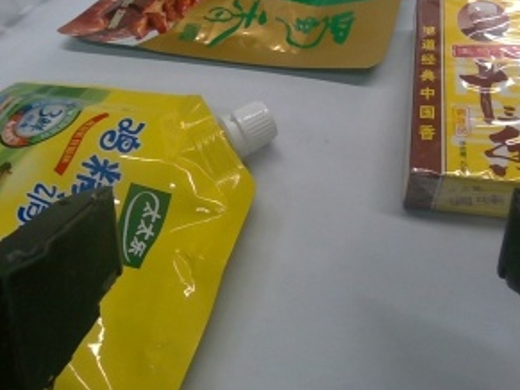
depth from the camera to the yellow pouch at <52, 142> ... 7.1 inches
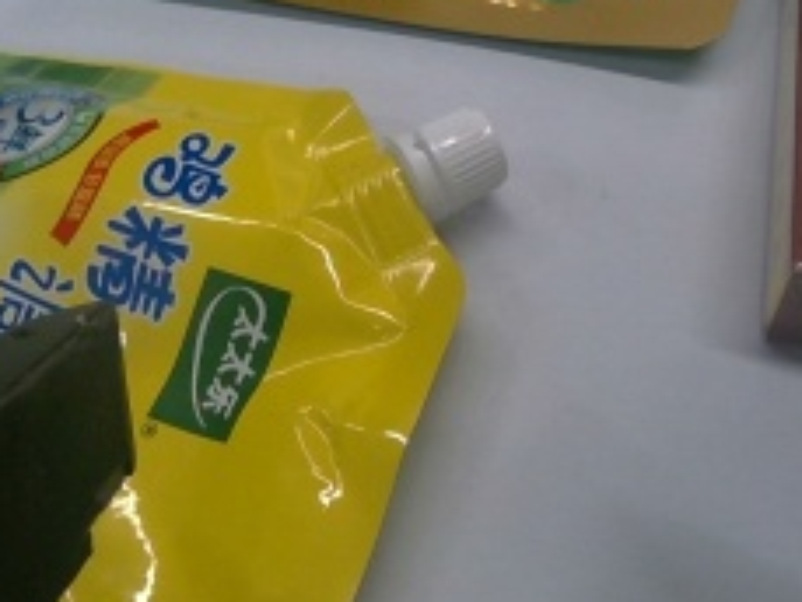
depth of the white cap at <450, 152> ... 6.4 inches
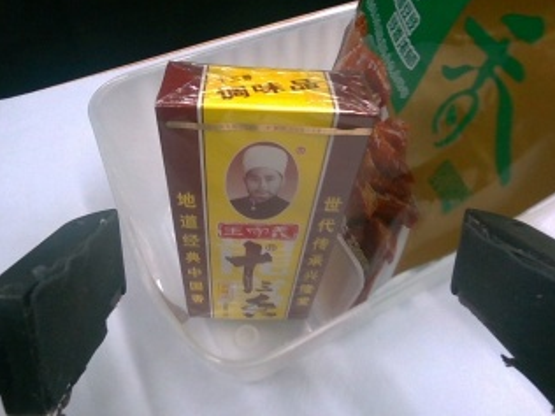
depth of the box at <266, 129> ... 4.1 inches
